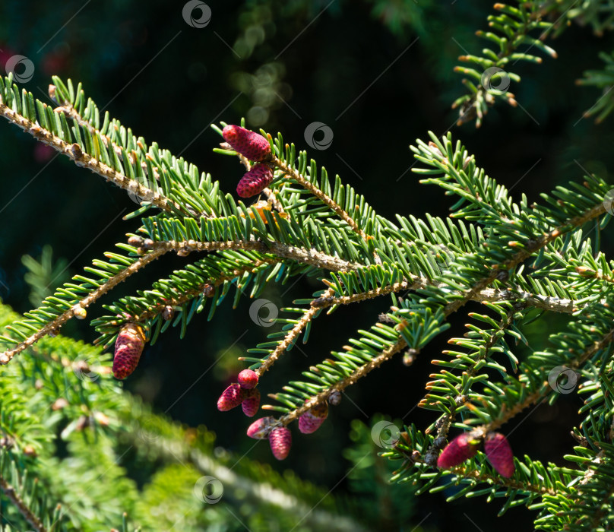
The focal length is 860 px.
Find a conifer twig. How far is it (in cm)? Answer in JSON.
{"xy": [261, 248], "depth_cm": 35.7}
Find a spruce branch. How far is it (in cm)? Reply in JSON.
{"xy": [526, 253], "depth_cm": 32.7}
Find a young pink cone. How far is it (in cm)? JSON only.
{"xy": [128, 349], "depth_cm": 34.9}
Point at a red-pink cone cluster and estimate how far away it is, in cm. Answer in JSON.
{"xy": [471, 448], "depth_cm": 30.2}
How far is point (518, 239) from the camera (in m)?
0.329
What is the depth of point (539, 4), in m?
0.386
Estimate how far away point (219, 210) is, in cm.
37.4
